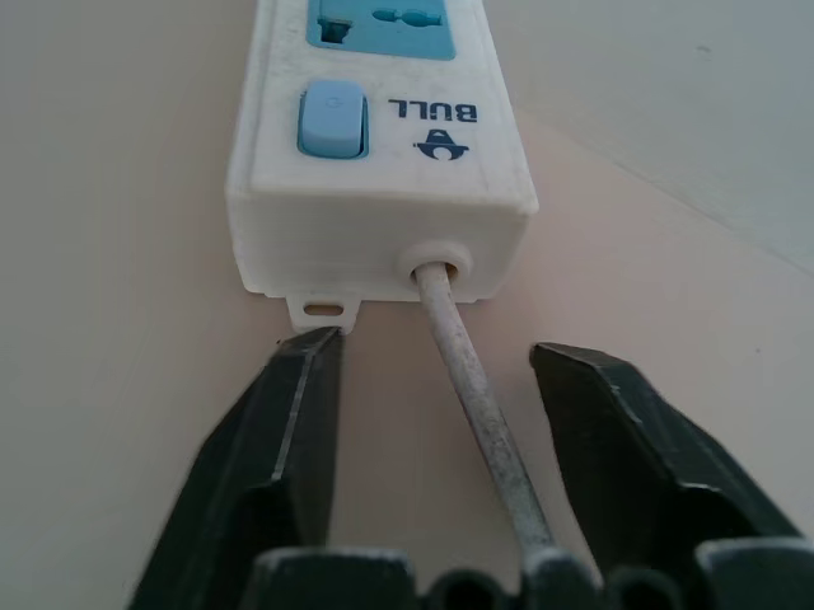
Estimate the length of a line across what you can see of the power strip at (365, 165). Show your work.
True span: about 5.8 cm
Edge pixels: (230, 165), (525, 165)
Apparent span = 525 - 230 = 295 px
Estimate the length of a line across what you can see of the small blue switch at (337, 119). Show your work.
True span: about 1.2 cm
Edge pixels: (300, 119), (365, 119)
Apparent span = 365 - 300 = 65 px
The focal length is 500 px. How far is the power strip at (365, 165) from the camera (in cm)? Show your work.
Depth = focal length * true span / apparent span = 500 * 5.8 / 295 = 9.8 cm
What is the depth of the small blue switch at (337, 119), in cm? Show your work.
Depth = focal length * true span / apparent span = 500 * 1.2 / 65 = 9.2 cm
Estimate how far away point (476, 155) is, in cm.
10.1
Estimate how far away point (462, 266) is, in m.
0.104
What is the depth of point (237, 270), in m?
0.127
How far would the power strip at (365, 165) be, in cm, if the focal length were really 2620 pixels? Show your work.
Depth = focal length * true span / apparent span = 2620 * 5.8 / 295 = 51.5 cm
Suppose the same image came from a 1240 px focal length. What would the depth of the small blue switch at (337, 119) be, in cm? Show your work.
Depth = focal length * true span / apparent span = 1240 * 1.2 / 65 = 22.9 cm
